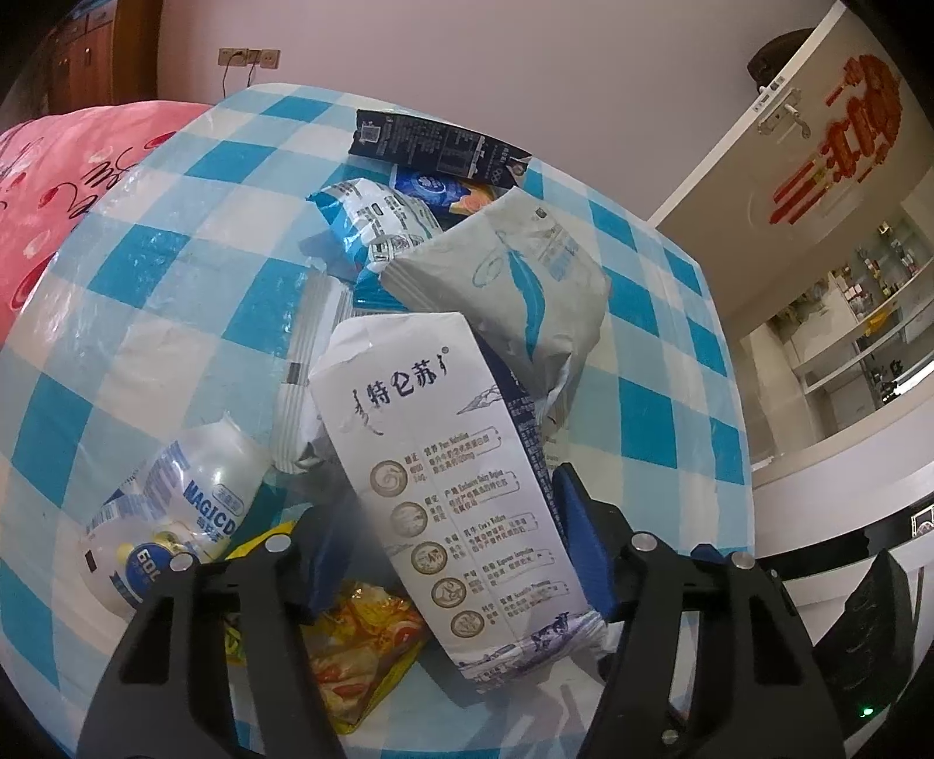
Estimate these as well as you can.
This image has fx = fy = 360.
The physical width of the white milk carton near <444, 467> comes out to 5.3 cm.
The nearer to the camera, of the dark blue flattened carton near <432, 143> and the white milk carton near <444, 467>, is the white milk carton.
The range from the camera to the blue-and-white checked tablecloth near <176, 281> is 14.1 cm.
